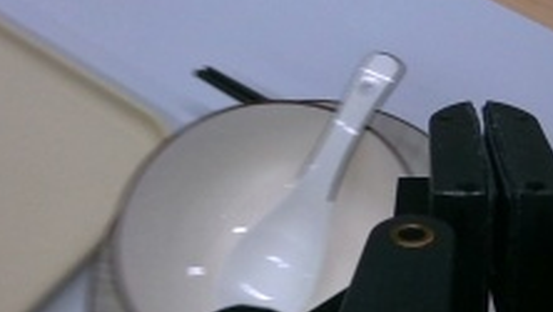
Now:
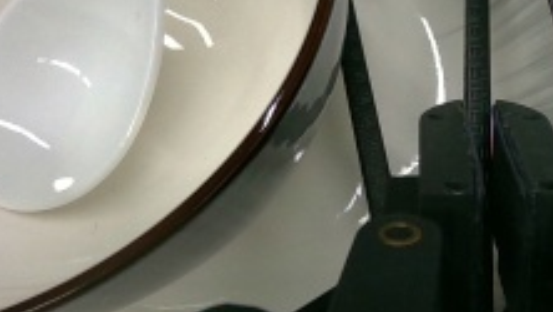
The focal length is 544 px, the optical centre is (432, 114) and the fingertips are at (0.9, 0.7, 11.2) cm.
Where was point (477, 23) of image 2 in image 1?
[461, 228]
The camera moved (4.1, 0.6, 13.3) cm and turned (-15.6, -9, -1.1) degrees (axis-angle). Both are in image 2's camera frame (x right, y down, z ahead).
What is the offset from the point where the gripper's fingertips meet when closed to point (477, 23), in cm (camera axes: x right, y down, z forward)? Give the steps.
Match in image 1: (461, 228)
Lens distortion: small
With the camera's turn undone = (461, 228) rotated by (15.6, 9, 1.1) degrees = (546, 80)
Shift in x = 546 - 477 = 69 px
Pixels from centre = 546 - 432 = 114 px
Depth = (focal length * move right - pixels from centre * move ahead) / shift = (544 * 4.1 - 114 * 13.3) / 69 = (2230.4 - 1516.2) / 69 = 714.2 / 69 = 10.4 cm
Right of the camera = (x - centre x) * depth / focal length = (477 - 432) * 10.4 / 544 = 0.9 cm
Down from the camera = (y - centre y) * depth / focal length = (23 - 114) * 10.4 / 544 = -1.7 cm
Offset = (right, down, depth) - fingertips = (0.9, -1.7, 10.4) - (0.9, 0.7, 11.2) = (0.0, -2.4, -0.8) cm
Between the fingers? no
